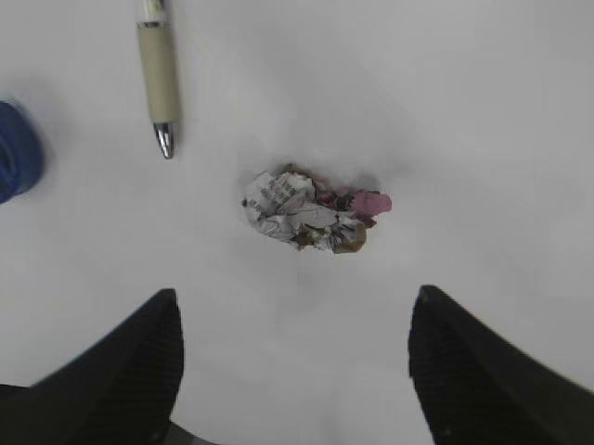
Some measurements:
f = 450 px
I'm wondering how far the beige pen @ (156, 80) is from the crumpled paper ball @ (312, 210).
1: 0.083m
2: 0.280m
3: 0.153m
1

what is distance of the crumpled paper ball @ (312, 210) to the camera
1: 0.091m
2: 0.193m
2

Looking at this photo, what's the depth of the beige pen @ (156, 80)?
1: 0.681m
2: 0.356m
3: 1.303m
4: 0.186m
4

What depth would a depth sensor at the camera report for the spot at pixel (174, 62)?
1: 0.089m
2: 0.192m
2

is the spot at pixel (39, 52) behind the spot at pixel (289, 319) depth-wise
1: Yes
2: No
2

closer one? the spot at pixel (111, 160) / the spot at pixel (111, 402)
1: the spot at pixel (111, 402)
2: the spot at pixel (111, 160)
1

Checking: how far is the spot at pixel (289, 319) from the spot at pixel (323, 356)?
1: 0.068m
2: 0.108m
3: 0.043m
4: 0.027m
4

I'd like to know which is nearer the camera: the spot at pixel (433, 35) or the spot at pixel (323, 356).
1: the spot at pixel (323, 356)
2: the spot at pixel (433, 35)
2

